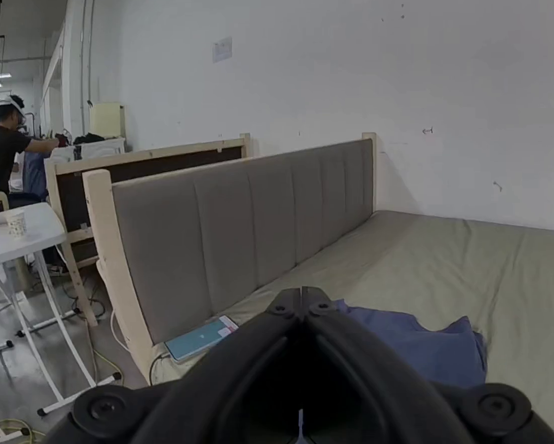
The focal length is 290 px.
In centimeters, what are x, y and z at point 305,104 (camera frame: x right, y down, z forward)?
(15.4, -63.5, 145.5)

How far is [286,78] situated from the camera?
148.1 centimetres

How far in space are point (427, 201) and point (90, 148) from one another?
10.720 ft

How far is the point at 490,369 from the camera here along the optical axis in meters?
0.396

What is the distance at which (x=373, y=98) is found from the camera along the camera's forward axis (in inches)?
47.48

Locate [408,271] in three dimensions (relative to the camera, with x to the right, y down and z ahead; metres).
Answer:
(0.385, 0.158, 0.790)

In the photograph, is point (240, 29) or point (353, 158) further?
point (240, 29)

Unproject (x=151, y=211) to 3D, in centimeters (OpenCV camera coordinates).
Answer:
(-24.1, -1.4, 52.0)

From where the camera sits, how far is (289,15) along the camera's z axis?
132.9 cm

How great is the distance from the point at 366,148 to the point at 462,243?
1.874 ft

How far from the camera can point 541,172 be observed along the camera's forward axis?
0.816 metres

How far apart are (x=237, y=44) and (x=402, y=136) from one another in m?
1.253

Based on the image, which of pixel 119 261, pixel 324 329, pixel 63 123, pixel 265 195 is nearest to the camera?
pixel 324 329

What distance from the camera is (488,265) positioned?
2.363 ft

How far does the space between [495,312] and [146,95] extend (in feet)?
10.548

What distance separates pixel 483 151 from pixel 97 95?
14.209 feet

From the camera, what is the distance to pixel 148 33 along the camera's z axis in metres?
2.356

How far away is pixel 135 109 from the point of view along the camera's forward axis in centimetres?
285.8

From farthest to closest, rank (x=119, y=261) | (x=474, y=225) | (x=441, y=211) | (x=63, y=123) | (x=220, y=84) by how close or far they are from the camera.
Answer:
(x=63, y=123) > (x=220, y=84) > (x=441, y=211) > (x=474, y=225) > (x=119, y=261)

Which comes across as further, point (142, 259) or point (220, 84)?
point (220, 84)

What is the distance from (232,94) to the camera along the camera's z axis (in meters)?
1.796

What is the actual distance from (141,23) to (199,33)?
4.230 feet

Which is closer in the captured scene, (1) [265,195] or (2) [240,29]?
(1) [265,195]
